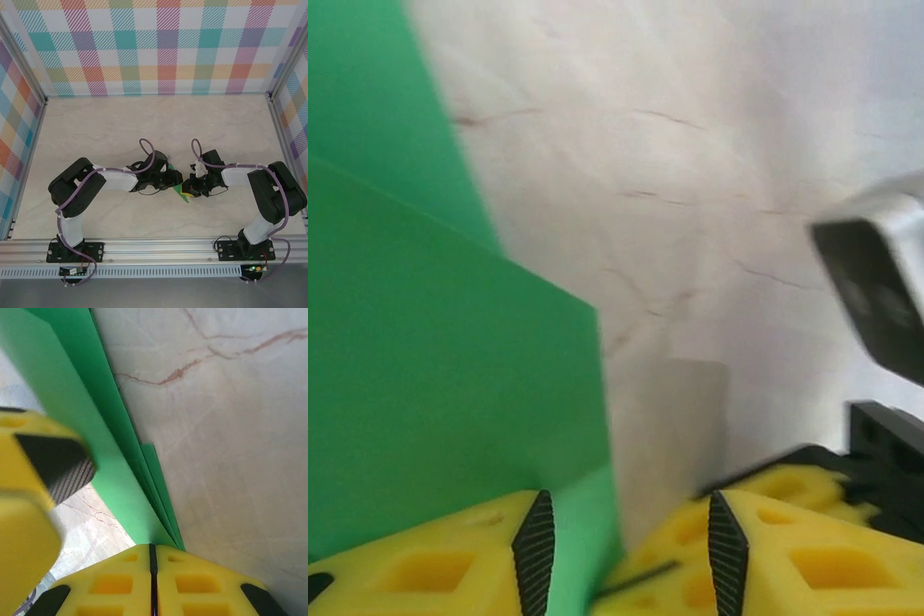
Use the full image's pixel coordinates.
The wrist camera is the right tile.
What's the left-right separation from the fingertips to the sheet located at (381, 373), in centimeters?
3.7 cm left
